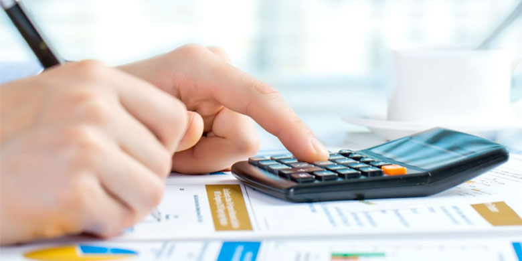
Q1. Give an estimate of the distance between the white coffee cup near column 450, row 88 and the black calculator near column 376, row 168. Answer in cm. Digits only.
A1. 19.3

Q2. How long would the calculator keypad be if I held it up to a ruler, in cm? Digits only.
A2. 8.3

Q3. Taking depth into account, what's the distance between the calculator keypad near column 327, row 168 and the calculator display screen near column 433, row 148, in cm? Digits only.
A3. 7.0

Q4. how long the black calculator near column 376, row 168 in real life
Answer in cm. Digits only.
A4. 14.1

